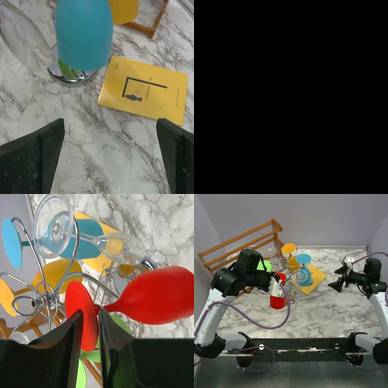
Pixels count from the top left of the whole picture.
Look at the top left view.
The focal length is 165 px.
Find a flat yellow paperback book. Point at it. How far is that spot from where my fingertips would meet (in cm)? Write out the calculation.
Where the fingertips would meet: pixel (110, 121), depth ≈ 14.9 cm
Flat yellow paperback book: pixel (144, 89), depth ≈ 42.4 cm
Ahead = object depth − fingertip depth = 42.4 − 14.9 = 27.5 cm
Right of the fingertips ≈ 7.5 cm
Down from the fingertips ≈ -4.8 cm
Distance = √(ahead² + right² + down²) = √(27.5² + 7.5² + (-4.8)²) = 28.9 cm
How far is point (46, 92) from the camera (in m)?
0.419
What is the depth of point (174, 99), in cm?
41.9
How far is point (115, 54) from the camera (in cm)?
47.5
